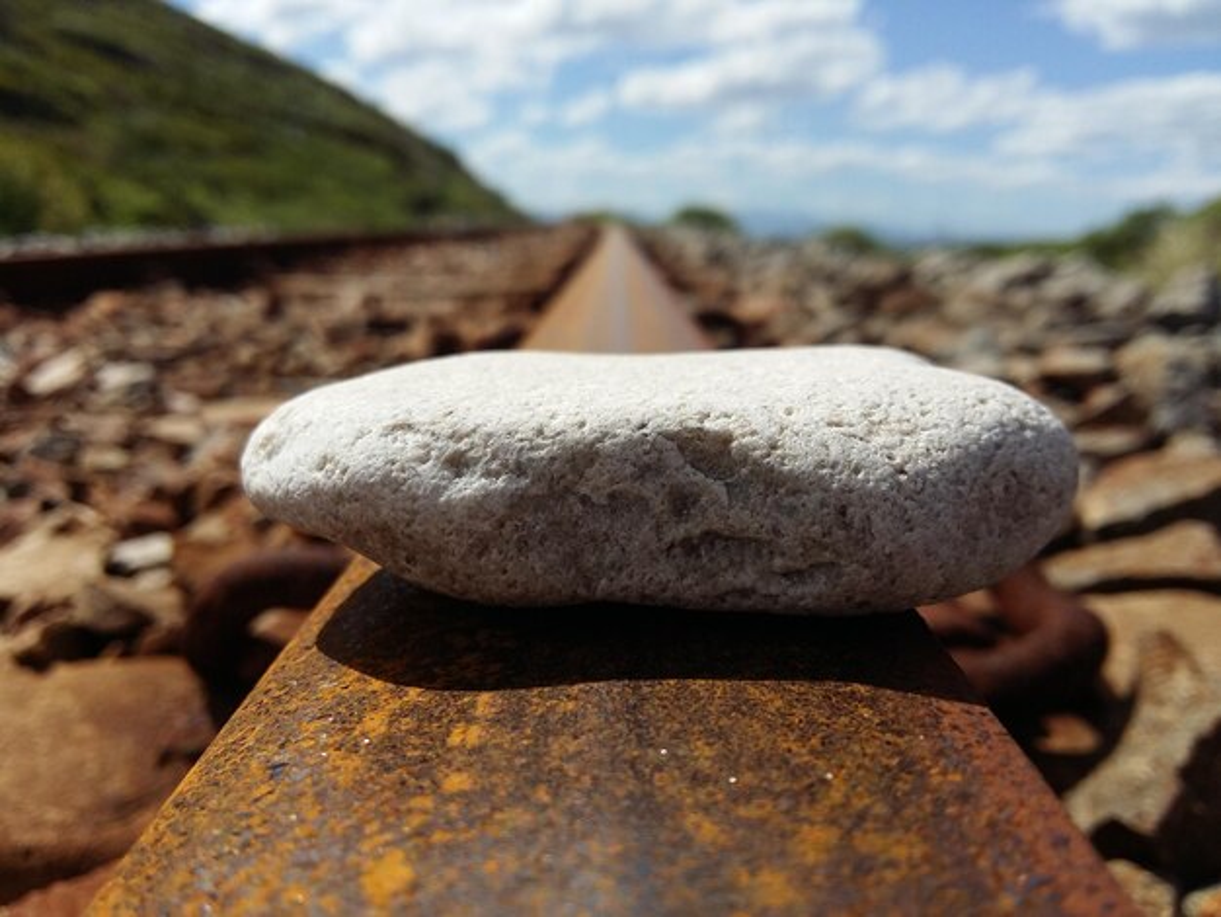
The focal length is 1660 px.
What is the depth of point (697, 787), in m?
0.470
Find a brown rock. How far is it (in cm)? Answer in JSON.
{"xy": [1149, 757], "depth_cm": 53.6}
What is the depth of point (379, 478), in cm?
49.2
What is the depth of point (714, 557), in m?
0.493
